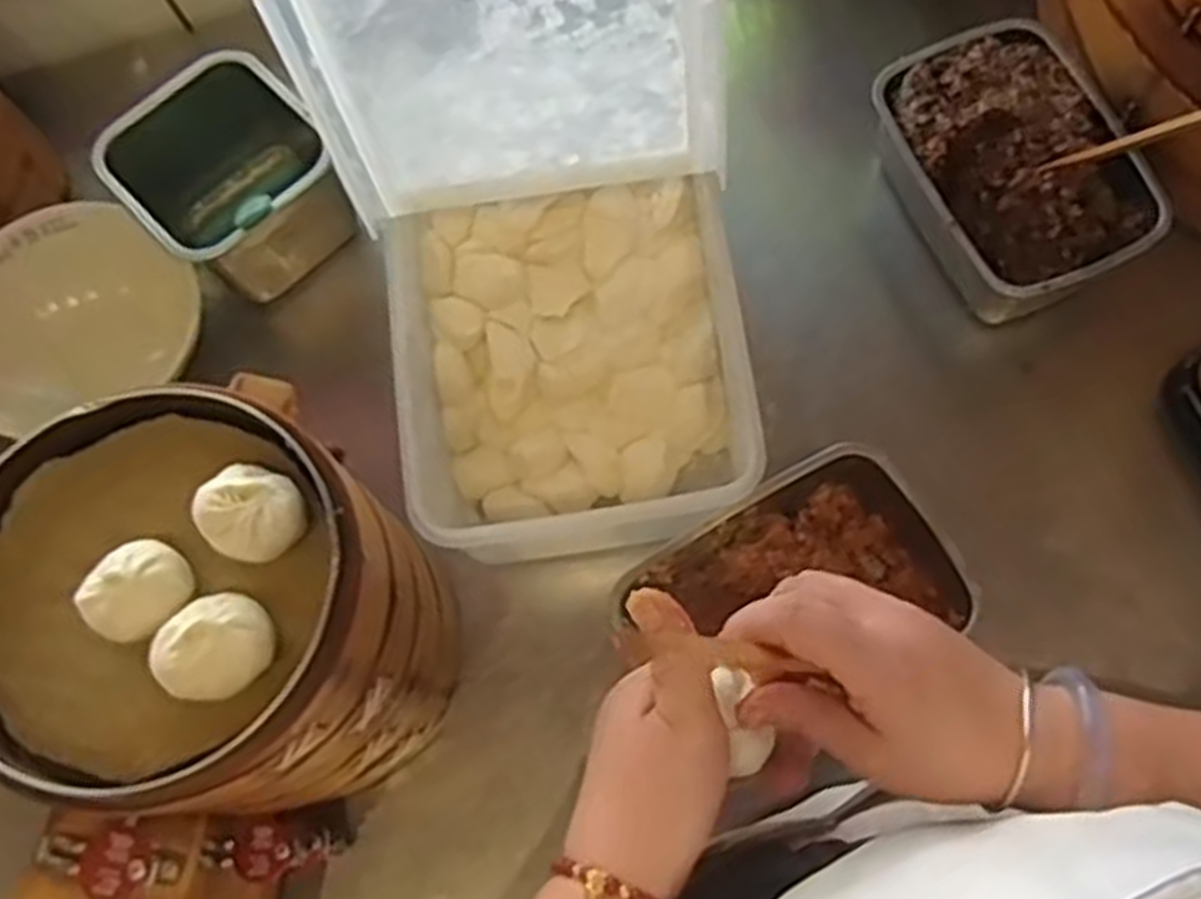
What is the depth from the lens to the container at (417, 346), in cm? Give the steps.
Edge pixels: (394, 405), (750, 355)
Physical size parallel to the image plane: about 21.7 cm
Size in pixels = sqrt((750 - 394)^2 + (405 - 355)^2) = 359 px
Focal length: about 1030 px
Depth = focal length * physical size / size in pixels = 1030 * 21.7 / 359 = 62.3 cm
